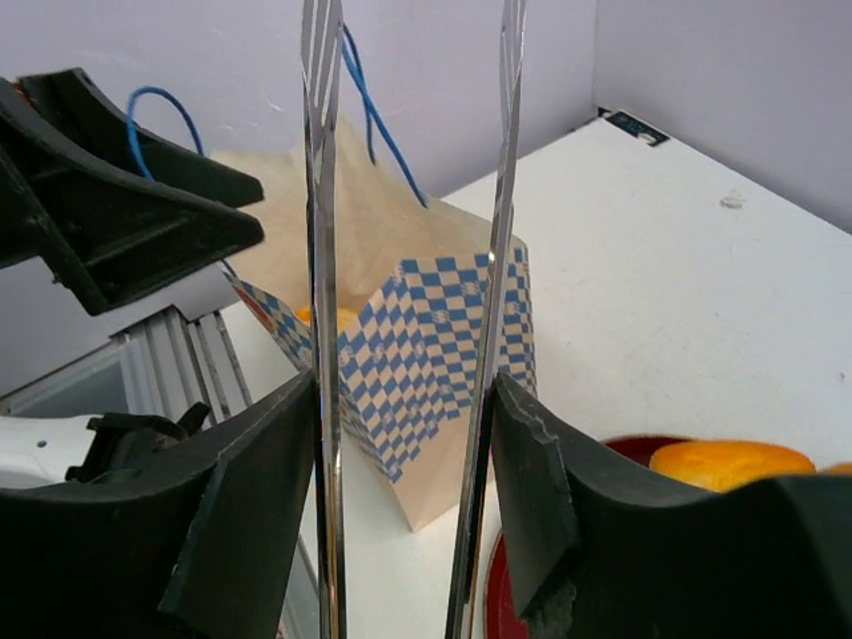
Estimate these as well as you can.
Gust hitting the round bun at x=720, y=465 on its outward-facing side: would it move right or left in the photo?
left
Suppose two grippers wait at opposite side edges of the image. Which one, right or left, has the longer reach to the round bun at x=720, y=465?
left
